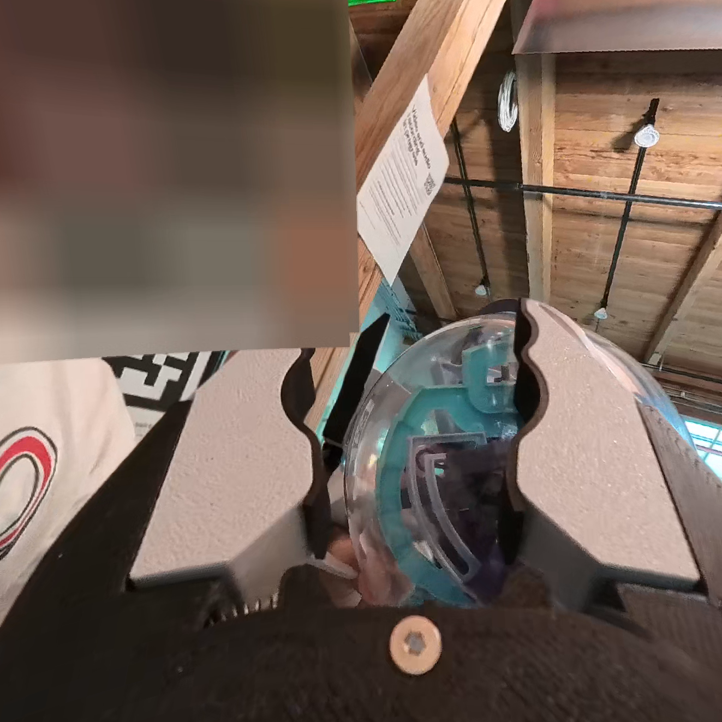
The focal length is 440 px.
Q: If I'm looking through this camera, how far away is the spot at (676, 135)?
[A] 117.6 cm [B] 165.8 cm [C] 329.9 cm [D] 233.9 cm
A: [D]
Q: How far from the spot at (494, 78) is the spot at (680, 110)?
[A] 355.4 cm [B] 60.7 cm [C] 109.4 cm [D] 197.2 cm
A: [C]
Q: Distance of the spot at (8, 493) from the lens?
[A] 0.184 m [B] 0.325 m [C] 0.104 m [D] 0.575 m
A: [B]
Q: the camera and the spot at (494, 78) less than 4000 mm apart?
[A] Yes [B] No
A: [A]
